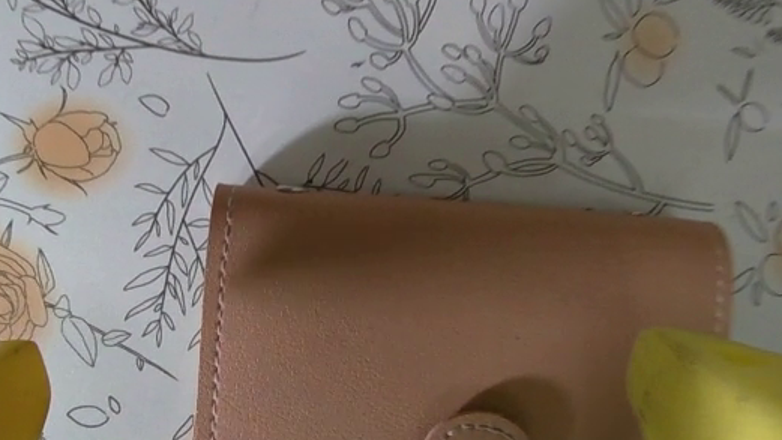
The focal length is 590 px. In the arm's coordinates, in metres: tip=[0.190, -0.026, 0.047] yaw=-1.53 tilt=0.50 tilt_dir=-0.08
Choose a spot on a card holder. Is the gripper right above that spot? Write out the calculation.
Card holder: at (440, 314)
Going straight down, the gripper lands at: (331, 342)
Error right in the picture ≈ 0.020 m
Error up in the picture ≈ 0.004 m
Picture right, in the arm's axes = (cos(yaw), sin(yaw)) = (cos(-1.53), sin(-1.53)) = (0.041, -0.999)
Picture up, in the arm's axes = (-sin(yaw), cos(yaw)) = (0.999, 0.041)
Move = error right × picture right + error up × picture up = 0.020 × (0.041, -0.999) + 0.004 × (0.999, 0.041) = (0.005, -0.020) m
New position = tip + move = (0.190, -0.026) + (0.005, -0.020) = (0.195, -0.046) m
Length of the move = √(0.005² + (-0.020)²) = 0.021 m
Lined up (within 0.02 m)? 0.021 ≥ 0.02, so no
